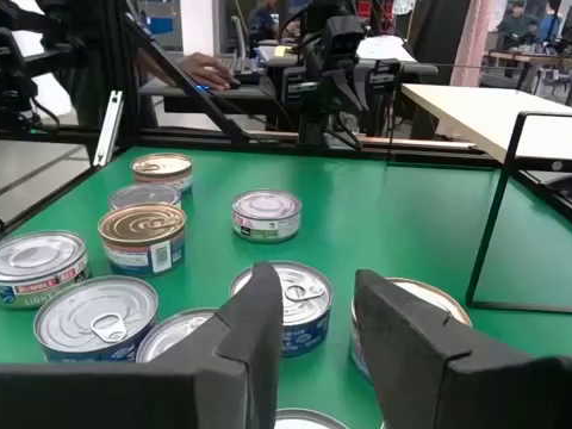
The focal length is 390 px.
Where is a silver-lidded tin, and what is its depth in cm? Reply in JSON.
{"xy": [179, 325], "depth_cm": 29.4}
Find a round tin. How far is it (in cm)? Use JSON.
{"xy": [94, 321], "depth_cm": 29.1}
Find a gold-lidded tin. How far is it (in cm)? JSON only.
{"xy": [142, 228], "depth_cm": 39.1}
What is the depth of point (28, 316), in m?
0.341
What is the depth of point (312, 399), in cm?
28.2
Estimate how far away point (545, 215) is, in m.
0.585
